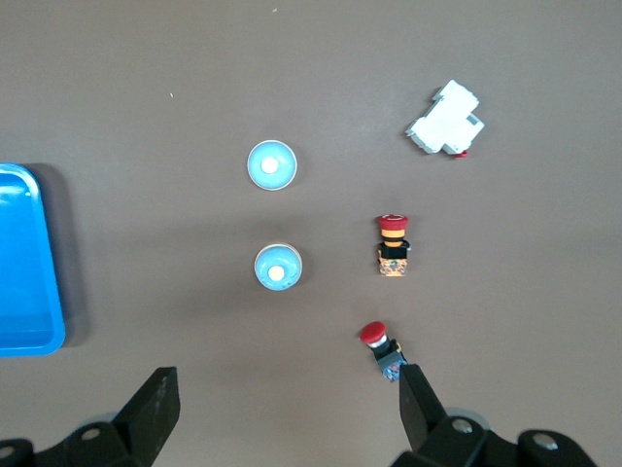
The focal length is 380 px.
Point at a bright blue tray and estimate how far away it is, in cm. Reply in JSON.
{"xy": [31, 315], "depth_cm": 54.0}
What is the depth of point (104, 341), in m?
0.547
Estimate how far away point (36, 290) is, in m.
0.532
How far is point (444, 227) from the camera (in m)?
0.502
